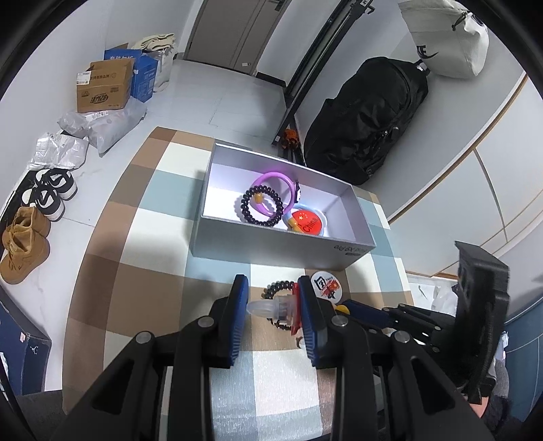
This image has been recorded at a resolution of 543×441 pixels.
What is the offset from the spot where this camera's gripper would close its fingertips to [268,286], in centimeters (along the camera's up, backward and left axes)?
(-1.9, -6.9, 0.2)

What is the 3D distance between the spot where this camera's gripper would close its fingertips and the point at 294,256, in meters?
0.07

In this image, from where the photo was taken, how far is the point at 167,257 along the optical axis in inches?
6.78

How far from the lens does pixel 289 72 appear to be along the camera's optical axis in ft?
5.95

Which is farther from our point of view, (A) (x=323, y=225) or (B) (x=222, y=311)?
(A) (x=323, y=225)

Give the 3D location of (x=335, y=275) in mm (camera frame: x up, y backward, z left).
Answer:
(-54, -242, -78)

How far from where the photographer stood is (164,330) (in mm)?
137

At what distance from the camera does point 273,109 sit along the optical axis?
146.3 centimetres

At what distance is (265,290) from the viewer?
196mm

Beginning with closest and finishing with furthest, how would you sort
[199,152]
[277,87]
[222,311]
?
[222,311]
[199,152]
[277,87]

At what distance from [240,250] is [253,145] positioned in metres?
1.00

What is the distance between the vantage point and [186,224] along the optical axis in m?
0.20

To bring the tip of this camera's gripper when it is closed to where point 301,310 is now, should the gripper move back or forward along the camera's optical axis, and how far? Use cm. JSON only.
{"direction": "back", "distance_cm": 2.9}

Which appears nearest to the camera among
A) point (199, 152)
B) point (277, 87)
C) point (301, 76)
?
point (199, 152)

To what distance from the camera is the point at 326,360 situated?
6.3 cm

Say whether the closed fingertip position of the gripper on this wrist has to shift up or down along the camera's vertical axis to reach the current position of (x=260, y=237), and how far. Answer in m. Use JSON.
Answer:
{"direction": "up", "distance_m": 0.030}

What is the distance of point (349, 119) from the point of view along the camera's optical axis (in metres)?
0.44

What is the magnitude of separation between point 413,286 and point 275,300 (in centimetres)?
125.3

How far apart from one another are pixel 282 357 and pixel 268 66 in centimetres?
248.9

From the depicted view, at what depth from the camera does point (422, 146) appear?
386 mm

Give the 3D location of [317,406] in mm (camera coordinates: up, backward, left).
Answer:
(-165, -143, -43)

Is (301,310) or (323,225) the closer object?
(301,310)

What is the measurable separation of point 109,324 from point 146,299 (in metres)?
0.04

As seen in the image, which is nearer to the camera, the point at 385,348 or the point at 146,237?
the point at 385,348

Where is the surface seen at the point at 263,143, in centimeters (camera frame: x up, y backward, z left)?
(49.9, -111.2, 4.2)

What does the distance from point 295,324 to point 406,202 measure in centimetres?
46.7

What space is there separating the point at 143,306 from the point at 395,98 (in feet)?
1.85
